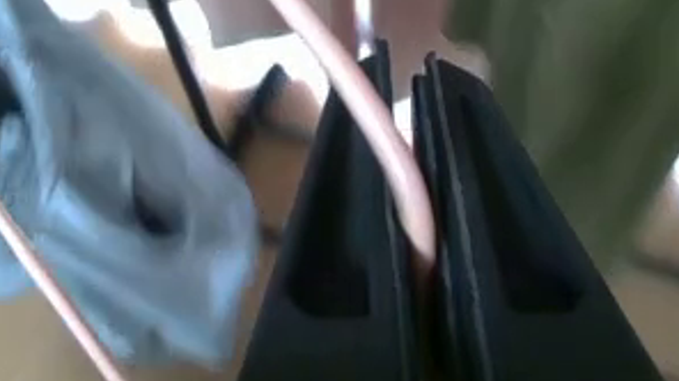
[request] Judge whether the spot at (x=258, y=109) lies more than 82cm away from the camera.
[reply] yep
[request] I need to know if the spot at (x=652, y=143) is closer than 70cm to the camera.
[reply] yep
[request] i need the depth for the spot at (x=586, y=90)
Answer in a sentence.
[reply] Looking through the camera, the spot at (x=586, y=90) is about 34.7cm away.
